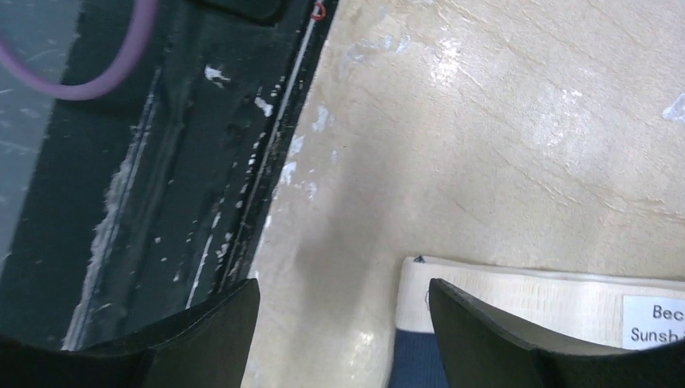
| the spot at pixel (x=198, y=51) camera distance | 18.3 centimetres |
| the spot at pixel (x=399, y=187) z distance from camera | 18.2 centimetres |
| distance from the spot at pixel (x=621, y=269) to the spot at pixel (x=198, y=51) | 24.3 centimetres |
